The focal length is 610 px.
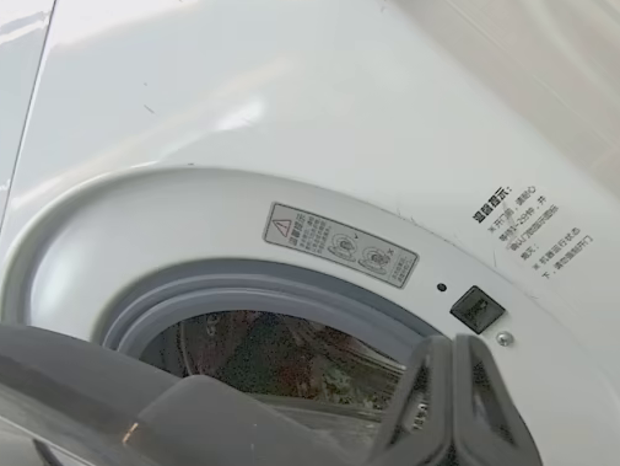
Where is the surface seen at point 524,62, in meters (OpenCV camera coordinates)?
(0.100, -0.081, 0.269)

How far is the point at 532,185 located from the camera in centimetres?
23.7

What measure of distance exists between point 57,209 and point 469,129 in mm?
242

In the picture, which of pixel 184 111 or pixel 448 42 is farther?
pixel 184 111

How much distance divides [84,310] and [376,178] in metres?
0.244

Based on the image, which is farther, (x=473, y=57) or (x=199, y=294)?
(x=199, y=294)

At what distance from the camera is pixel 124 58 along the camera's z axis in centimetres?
29.3

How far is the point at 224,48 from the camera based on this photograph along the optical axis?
26.8cm

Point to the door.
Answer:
(52, 406)

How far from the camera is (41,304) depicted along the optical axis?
0.433 meters

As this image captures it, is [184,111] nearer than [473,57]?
No

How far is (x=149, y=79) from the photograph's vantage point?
292 millimetres

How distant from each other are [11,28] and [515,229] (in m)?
0.254

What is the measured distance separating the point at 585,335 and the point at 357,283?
0.121 m

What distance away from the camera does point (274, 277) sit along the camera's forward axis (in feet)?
1.131

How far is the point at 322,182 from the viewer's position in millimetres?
278

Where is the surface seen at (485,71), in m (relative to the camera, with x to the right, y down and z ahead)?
(0.071, -0.067, 0.238)

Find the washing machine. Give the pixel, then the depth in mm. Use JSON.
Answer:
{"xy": [238, 62], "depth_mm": 268}

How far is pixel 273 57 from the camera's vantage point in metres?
0.259
